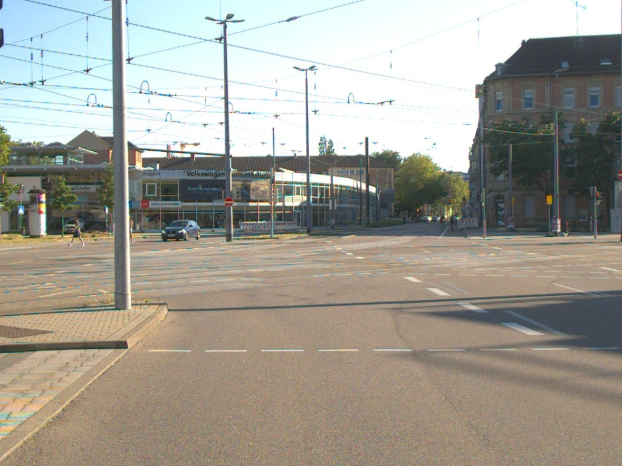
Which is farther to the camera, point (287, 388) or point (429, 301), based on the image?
point (429, 301)

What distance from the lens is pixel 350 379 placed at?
339 inches

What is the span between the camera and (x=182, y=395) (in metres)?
7.55

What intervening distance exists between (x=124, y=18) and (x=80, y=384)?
24.0ft

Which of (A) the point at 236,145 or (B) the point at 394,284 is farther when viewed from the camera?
(A) the point at 236,145

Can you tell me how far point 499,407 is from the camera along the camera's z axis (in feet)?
24.3

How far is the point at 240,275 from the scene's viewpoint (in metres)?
23.4

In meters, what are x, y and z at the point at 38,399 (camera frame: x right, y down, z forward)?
(-2.31, 1.35, 7.16)

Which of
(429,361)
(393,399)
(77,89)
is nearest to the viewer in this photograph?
(393,399)

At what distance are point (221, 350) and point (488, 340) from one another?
3.73 m

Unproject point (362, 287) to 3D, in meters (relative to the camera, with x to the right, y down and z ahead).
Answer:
(1.17, 1.17, 19.48)

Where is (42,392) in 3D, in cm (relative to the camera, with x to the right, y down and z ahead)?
(-237, 135, 747)

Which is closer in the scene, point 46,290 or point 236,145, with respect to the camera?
point 46,290

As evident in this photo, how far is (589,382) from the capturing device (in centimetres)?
862

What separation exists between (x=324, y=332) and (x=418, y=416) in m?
5.38

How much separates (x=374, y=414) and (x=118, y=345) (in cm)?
415

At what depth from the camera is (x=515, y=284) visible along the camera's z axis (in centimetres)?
2063

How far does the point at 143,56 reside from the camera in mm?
21915

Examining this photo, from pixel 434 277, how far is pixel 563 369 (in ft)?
42.4

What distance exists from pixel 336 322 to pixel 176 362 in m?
4.45

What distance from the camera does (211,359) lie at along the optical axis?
9507 millimetres

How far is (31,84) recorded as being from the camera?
25.3 metres

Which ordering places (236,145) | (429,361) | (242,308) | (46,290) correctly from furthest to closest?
1. (236,145)
2. (46,290)
3. (242,308)
4. (429,361)
